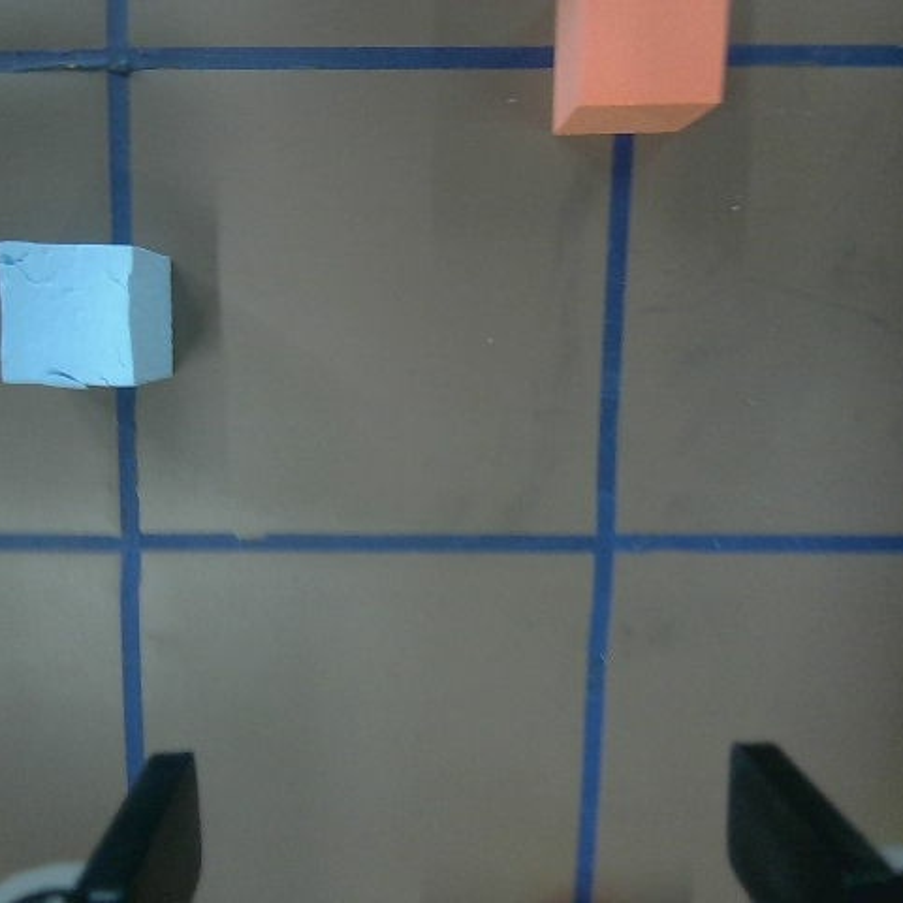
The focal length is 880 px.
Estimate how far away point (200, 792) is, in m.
0.476
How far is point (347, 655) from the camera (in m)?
0.462
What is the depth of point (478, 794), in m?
0.474
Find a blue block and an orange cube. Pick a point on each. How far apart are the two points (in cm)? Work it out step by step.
Blue block: pixel (85, 309), depth ~ 37.6 cm
Orange cube: pixel (642, 64), depth ~ 35.6 cm
Gap in the image plane ~ 25.3 cm
Depth gap = 37.6 - 35.6 = 2.0 cm
Straight-line distance = sqrt(gap in the image plane**2 + depth gap**2) = sqrt(25.3**2 + 2.0**2) = 25.4 cm
